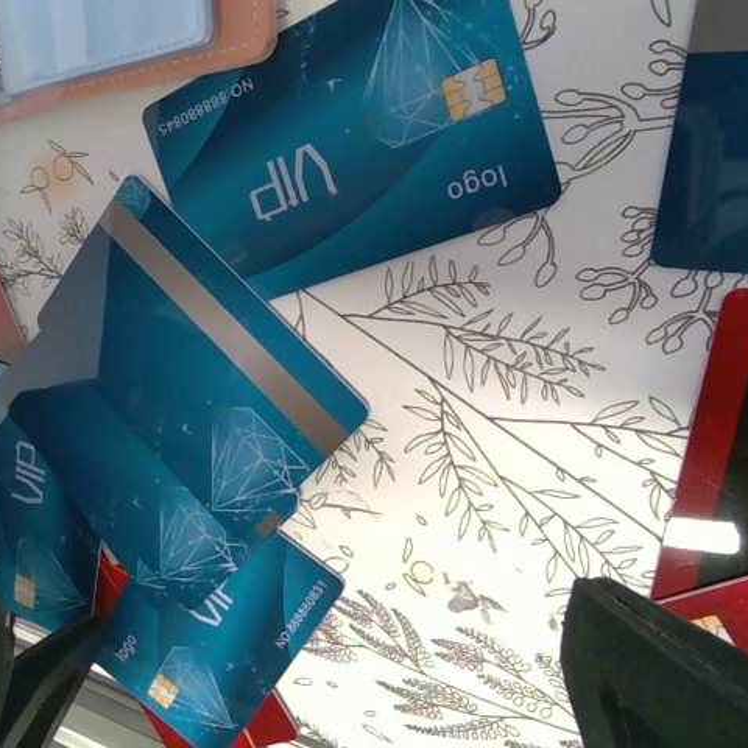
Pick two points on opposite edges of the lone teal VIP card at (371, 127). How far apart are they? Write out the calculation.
Real size ≈ 8.4 cm
Edge pixels: (170, 194), (529, 75)
Size in the image = √((529 - 170)² + (194 - 75)²) = 378 px
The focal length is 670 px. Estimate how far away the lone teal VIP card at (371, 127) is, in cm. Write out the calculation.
Distance from the camera = focal length × real size / size in the image = 670 × 8.4 / 378 = 14.9 cm
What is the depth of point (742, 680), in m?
0.062
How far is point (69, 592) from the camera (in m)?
0.214
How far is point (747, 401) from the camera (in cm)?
12.4
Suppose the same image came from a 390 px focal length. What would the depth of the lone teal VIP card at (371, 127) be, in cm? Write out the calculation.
Distance from the camera = focal length × real size / size in the image = 390 × 8.4 / 378 = 8.7 cm
